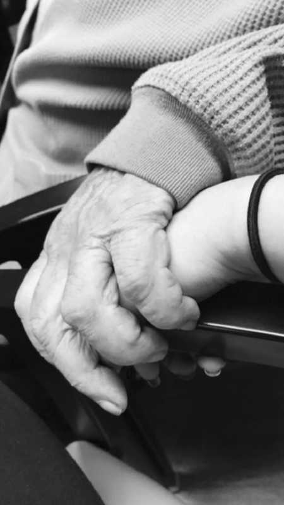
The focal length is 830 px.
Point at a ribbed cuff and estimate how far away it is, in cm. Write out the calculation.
Position in the image: (163, 146)
Endpoints: (115, 127), (229, 173)
Size in the image = √((229 - 115)² + (173 - 127)²) = 123 px
Real size ≈ 8.0 cm
Depth = focal length × real size / size in the image = 830 × 8.0 / 123 = 54.0 cm
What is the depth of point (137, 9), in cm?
63.4
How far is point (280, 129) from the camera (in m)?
0.549
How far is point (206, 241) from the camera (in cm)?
47.9
